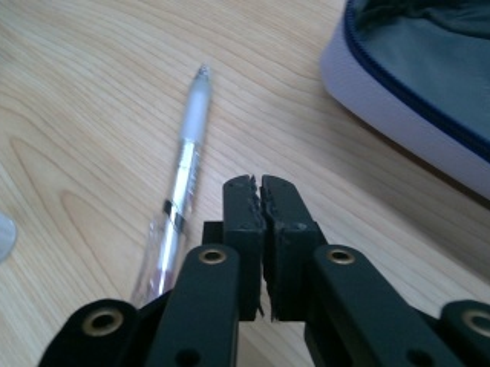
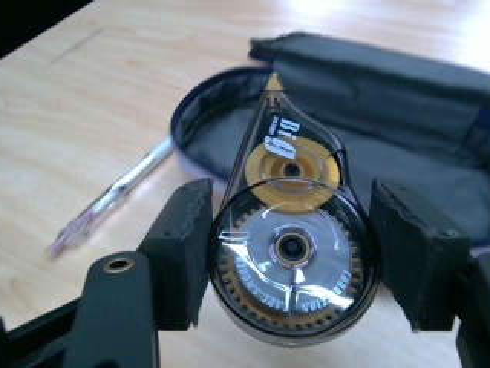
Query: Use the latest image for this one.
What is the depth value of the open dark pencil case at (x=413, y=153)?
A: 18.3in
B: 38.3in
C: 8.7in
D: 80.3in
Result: C
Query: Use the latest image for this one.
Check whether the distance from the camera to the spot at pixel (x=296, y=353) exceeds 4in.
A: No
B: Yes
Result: B
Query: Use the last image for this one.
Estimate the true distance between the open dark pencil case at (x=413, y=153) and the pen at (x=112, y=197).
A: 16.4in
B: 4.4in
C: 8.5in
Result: C
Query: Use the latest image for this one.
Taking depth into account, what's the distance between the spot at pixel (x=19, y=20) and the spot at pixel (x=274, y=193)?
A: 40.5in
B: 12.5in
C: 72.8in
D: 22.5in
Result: D
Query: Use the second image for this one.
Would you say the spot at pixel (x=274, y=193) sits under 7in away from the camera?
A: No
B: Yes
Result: B
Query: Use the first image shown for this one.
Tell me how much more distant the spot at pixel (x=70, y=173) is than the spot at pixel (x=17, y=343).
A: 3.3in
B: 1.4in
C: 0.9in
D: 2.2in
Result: B
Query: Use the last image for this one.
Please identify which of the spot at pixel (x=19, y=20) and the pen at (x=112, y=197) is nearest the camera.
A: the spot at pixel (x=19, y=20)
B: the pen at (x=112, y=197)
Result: B
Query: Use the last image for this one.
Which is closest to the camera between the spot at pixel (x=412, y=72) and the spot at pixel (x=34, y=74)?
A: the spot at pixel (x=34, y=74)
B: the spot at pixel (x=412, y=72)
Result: B
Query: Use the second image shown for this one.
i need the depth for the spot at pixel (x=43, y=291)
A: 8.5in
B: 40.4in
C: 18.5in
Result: A
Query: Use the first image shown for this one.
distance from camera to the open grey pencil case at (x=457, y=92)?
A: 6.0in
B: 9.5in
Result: A
